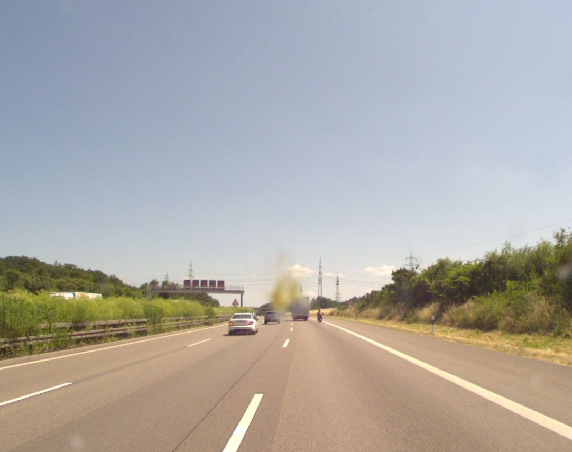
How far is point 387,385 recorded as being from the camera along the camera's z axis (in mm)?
9759

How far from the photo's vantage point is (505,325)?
25.1 meters

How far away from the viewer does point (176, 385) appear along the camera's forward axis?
1050 centimetres

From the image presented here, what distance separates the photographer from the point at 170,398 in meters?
8.83

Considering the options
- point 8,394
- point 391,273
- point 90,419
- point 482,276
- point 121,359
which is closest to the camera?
point 90,419

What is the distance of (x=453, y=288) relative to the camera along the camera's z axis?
39.3m

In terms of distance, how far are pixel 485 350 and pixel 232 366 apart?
9.12m

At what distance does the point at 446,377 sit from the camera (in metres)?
10.7

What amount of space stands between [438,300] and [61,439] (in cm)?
4228

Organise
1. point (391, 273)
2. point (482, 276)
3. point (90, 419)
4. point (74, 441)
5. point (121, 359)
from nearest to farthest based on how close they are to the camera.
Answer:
1. point (74, 441)
2. point (90, 419)
3. point (121, 359)
4. point (482, 276)
5. point (391, 273)

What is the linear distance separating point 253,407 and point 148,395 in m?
2.57

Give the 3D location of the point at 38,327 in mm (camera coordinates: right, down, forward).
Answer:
(-9298, 3849, 19446)

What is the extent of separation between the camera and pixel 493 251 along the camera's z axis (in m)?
36.6

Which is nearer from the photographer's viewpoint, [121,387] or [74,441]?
[74,441]

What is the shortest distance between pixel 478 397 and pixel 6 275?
7037 centimetres

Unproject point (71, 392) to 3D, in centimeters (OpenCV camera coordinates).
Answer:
(-429, 332, 1015)

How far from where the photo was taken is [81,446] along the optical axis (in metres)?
5.74

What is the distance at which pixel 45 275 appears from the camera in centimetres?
7443

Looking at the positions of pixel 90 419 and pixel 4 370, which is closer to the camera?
pixel 90 419

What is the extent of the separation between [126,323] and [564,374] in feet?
81.6

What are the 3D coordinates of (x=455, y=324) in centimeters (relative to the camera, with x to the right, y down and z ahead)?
(1107, 635, 3223)

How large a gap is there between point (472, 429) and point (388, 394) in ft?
9.05
